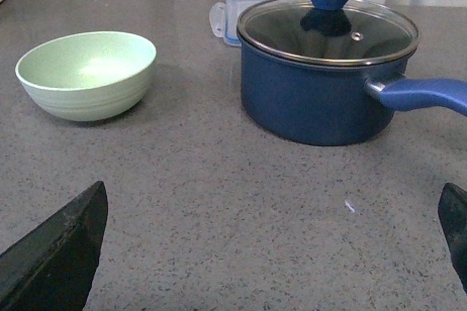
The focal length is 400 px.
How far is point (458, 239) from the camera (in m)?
0.09
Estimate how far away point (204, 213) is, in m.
0.29
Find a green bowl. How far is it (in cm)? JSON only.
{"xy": [87, 77], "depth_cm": 44.4}
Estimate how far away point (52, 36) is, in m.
0.59
